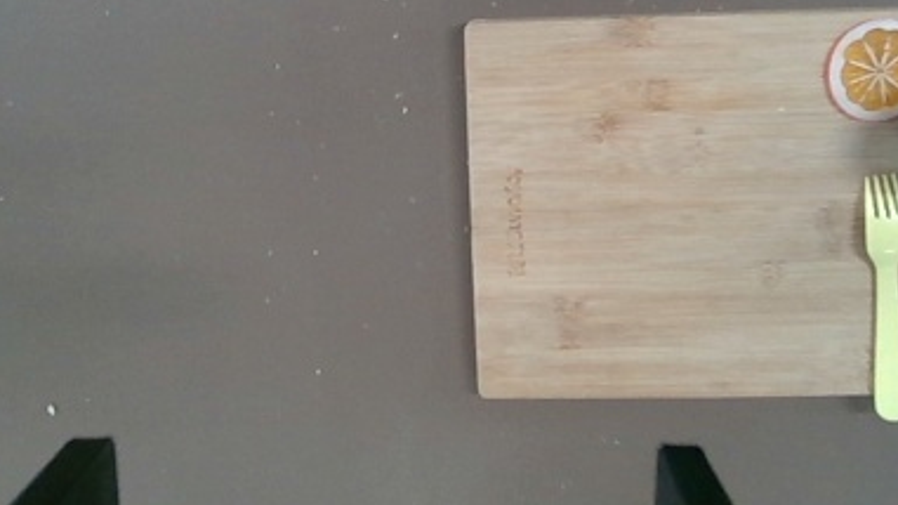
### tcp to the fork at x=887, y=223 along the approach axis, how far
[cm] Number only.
35.5

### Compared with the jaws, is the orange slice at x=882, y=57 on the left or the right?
right

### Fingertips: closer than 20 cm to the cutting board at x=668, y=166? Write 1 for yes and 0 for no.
0

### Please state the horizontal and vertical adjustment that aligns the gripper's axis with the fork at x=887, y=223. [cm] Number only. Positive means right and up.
[26.2, -3.3]

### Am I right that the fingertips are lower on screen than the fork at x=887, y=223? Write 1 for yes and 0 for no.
1

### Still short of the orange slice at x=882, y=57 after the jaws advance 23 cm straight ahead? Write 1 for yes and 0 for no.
1

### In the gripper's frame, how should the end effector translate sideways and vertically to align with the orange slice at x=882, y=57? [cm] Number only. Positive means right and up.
[25.2, 6.2]

